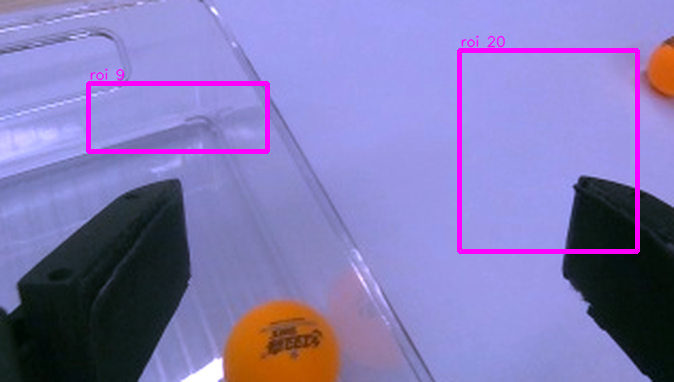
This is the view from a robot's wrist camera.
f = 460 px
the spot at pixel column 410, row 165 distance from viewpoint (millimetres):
248
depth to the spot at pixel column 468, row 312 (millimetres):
211
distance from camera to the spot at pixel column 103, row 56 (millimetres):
255
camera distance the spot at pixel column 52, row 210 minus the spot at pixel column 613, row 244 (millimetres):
134
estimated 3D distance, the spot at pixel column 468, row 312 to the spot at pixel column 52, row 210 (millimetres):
193
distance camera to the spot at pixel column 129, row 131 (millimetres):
232
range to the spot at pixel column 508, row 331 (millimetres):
209
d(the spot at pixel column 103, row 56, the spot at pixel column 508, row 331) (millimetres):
254
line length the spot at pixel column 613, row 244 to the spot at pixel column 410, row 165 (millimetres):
177
